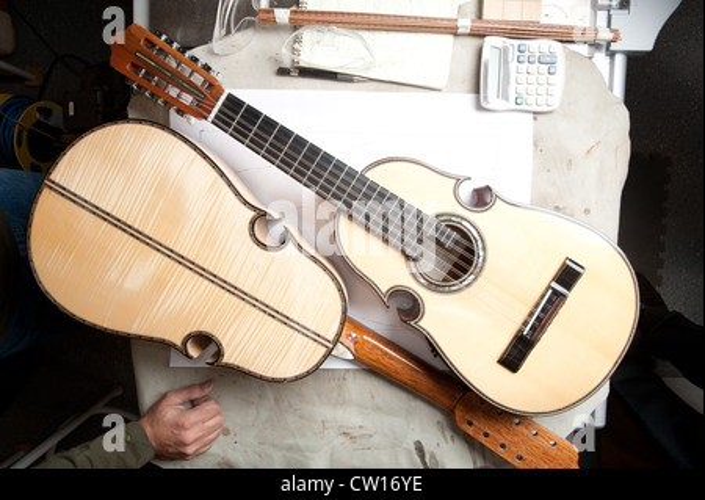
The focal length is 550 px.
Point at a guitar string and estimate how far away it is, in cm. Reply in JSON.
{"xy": [481, 298], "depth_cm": 73.4}
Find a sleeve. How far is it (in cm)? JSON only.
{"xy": [105, 453], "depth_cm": 79.2}
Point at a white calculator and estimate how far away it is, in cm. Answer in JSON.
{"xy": [522, 74], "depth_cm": 77.1}
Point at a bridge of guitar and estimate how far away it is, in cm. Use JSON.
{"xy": [541, 315], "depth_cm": 72.5}
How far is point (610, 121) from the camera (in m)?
0.782
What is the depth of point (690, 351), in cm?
96.4
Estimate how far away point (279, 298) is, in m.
0.708
